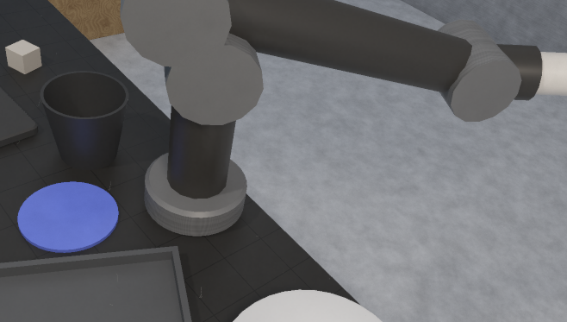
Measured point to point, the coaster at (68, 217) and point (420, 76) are 377 mm apart.
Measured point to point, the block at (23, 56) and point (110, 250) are 311 mm apart.
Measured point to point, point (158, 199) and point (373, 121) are 1699 mm apart.
